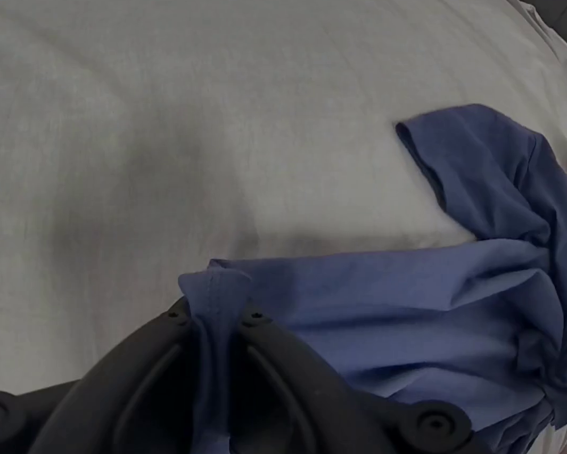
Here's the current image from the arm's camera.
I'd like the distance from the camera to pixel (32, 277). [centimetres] 12.4
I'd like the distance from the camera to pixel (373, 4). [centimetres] 30.9
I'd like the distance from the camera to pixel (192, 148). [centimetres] 17.5
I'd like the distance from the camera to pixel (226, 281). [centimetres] 10.6
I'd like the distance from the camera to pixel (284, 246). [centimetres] 17.4
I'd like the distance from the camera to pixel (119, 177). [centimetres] 15.5
